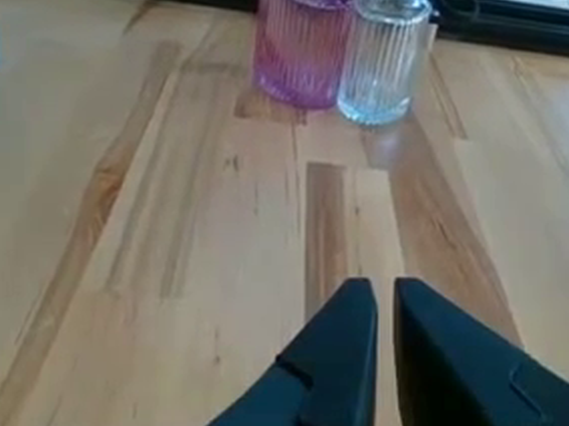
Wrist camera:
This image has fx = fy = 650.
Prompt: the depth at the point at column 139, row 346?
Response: 9.3 inches

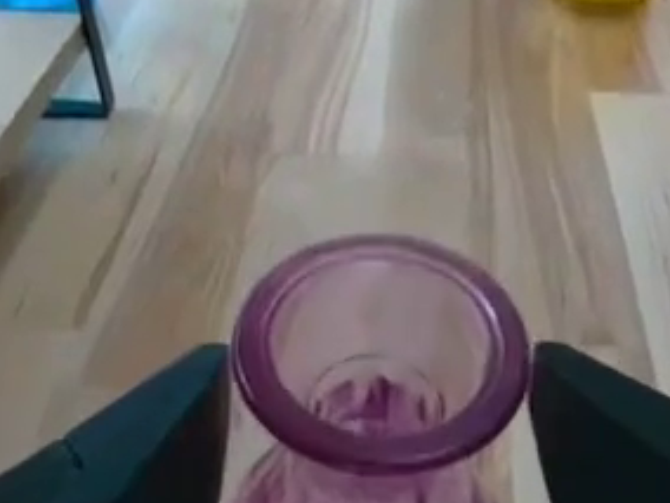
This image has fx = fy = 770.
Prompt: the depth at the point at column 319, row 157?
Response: 11.9 inches

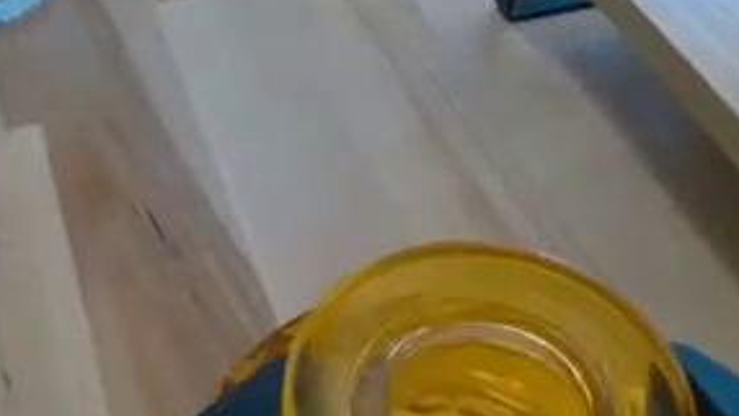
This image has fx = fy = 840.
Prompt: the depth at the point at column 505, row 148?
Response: 10.2 inches

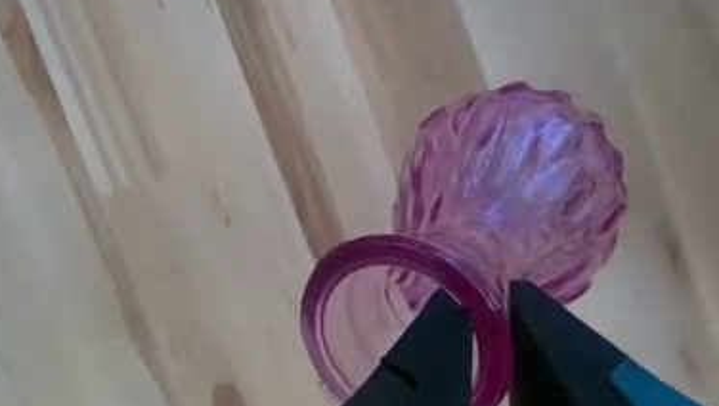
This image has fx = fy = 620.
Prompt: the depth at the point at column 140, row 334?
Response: 11.3 inches

